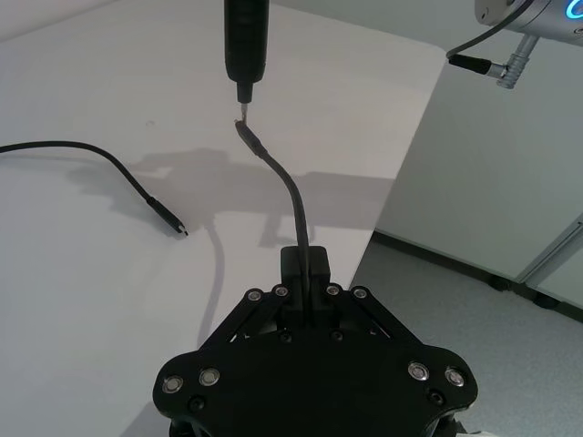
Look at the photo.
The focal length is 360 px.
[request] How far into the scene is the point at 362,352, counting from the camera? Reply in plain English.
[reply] Around 10.5 centimeters.
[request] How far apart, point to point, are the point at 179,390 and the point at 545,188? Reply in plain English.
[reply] About 95.9 centimeters, straight-line.
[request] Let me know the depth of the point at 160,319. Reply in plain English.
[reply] I'd estimate 22.9 centimeters.
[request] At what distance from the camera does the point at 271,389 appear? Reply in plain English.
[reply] Its depth is about 9.4 centimeters.
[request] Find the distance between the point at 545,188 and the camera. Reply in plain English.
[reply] The depth is 81.9 centimeters.
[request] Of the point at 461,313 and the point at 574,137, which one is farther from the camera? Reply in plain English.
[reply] It's the point at 461,313.
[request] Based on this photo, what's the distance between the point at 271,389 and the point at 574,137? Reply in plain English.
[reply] Straight line: 89.2 centimeters.
